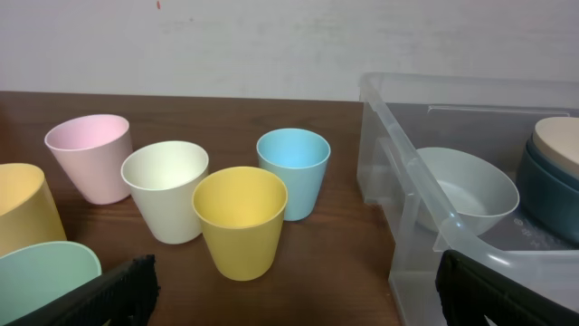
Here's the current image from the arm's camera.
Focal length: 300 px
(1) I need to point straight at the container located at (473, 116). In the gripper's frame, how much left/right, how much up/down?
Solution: 9.0 inches right, 1.4 inches down
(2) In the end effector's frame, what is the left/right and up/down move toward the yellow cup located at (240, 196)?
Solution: 1.9 inches left, 3.1 inches down
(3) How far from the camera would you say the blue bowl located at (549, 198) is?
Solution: About 12.0 inches
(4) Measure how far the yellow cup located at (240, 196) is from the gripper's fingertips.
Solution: About 7.5 inches
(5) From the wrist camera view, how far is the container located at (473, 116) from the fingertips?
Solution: About 14.5 inches
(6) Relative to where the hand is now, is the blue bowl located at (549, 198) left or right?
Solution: Right
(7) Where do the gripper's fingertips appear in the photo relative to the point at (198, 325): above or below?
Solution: Above
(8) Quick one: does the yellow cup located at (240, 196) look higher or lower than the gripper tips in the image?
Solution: Higher
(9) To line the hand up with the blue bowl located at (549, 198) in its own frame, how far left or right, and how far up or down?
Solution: 10.7 inches right, 3.8 inches down
